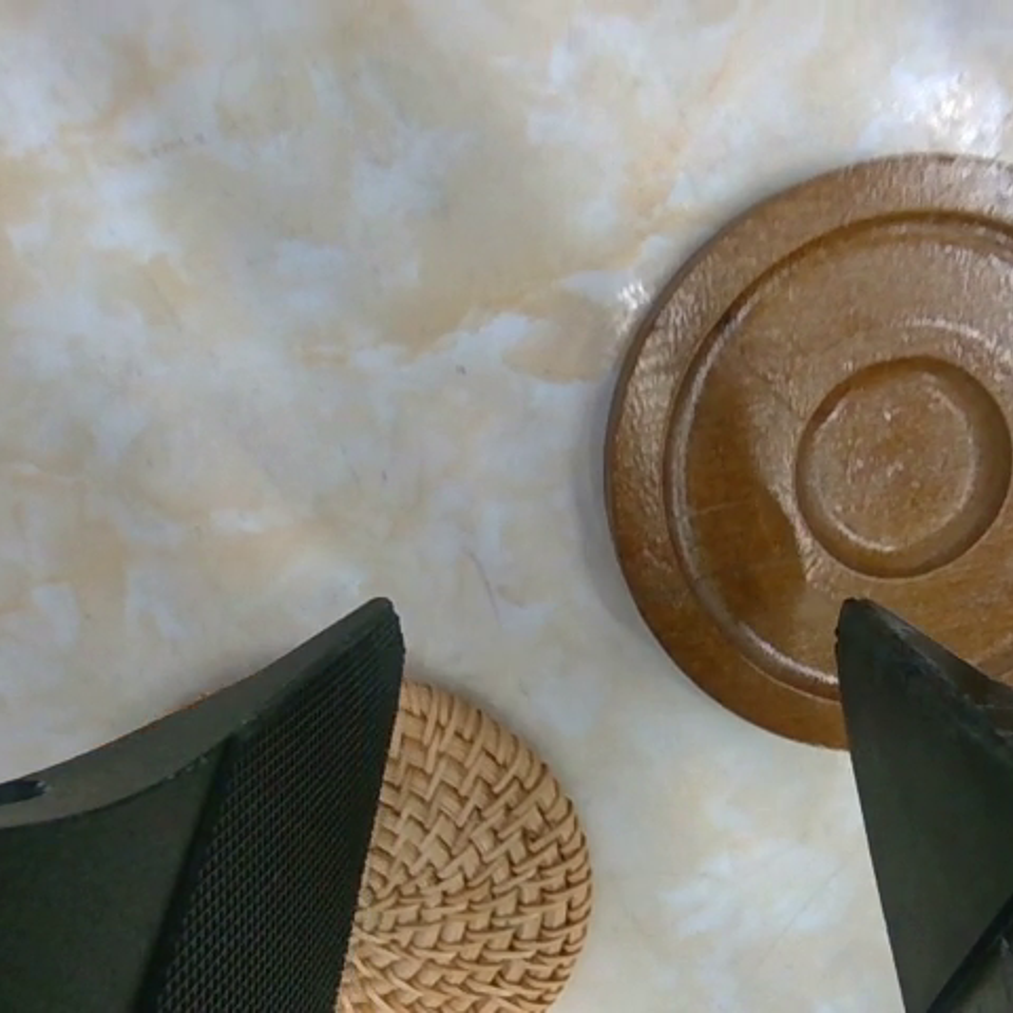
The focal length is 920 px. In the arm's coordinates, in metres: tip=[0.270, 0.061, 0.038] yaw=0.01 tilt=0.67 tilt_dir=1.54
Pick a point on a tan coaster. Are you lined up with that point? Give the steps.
Tan coaster: pixel (480, 855)
Spot straight below the gripper: (614, 581)
Gap right in the picture ≈ -0.027 m
Gap up in the picture ≈ -0.055 m
Picture right, in the arm's axes = (cos(yaw), sin(yaw)) = (cos(0.01), sin(0.01)) = (1.000, 0.010)
Picture up, in the arm's axes = (-sin(yaw), cos(yaw)) = (-0.010, 1.000)
Move = gap right · picture right + gap up · picture up = -0.027 · (1.000, 0.010) + (-0.055) · (-0.010, 1.000) = (-0.026, -0.055) m
New position = tip + move = (0.270, 0.061) + (-0.026, -0.055) = (0.244, 0.006) m
Length of the move = √((-0.026)² + (-0.055)²) = 0.061 m
Lined up (within 0.02 m)? 0.061 ≥ 0.02, so no
